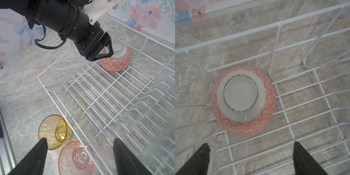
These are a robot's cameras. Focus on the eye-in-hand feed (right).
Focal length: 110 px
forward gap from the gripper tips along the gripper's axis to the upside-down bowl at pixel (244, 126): 2.1in
